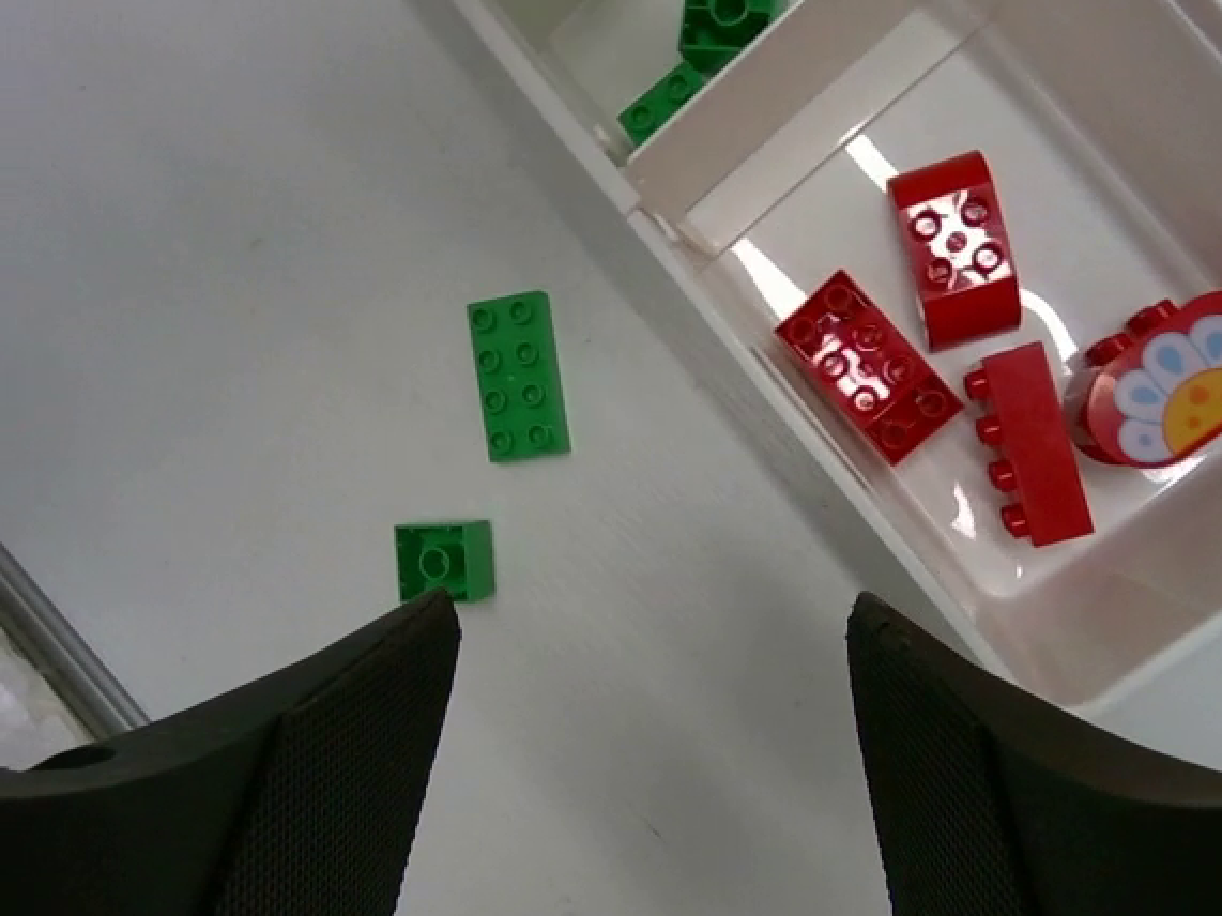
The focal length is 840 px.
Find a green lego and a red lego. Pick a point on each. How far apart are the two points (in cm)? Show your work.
Green lego: at (450, 557), depth ~ 33.0 cm
Red lego: at (949, 210), depth ~ 27.8 cm
Offset across the image ~ 21.6 cm
Depth offset = 33.0 - 27.8 = 5.2 cm
Straight-line distance = sqrt(offset across the image**2 + depth offset**2) = sqrt(21.6**2 + 5.2**2) = 22.2 cm
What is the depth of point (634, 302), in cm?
32.5
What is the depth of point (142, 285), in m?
0.375
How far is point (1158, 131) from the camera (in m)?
0.253
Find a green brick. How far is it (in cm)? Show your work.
Position in the image: (510, 328)
Opposite edges: (507, 297), (530, 456)
Apparent span = sqrt((530 - 507)**2 + (456 - 297)**2) = 161 px
Physical span ~ 6.2 cm
Depth = focal length * physical span / apparent span = 840 * 6.2 / 161 = 32.3 cm
